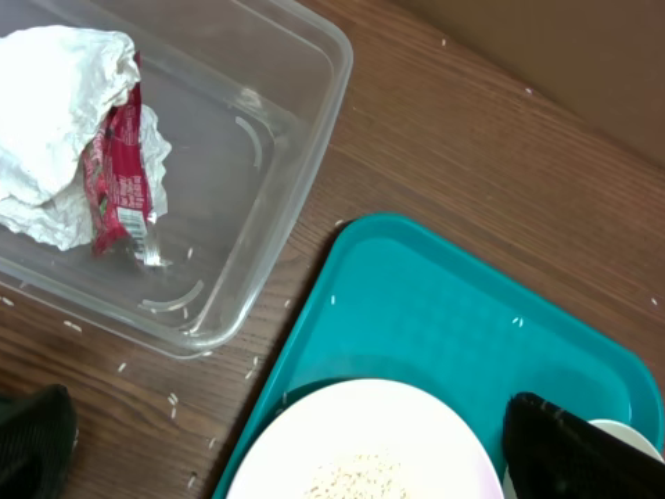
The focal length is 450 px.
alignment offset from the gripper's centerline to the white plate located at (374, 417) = right: 5.4 cm, then down: 15.2 cm
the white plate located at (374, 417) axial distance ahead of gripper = 14.2 cm
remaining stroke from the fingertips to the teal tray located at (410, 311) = 20.5 cm
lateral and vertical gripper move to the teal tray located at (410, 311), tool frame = right: 8.8 cm, then down: 11.2 cm
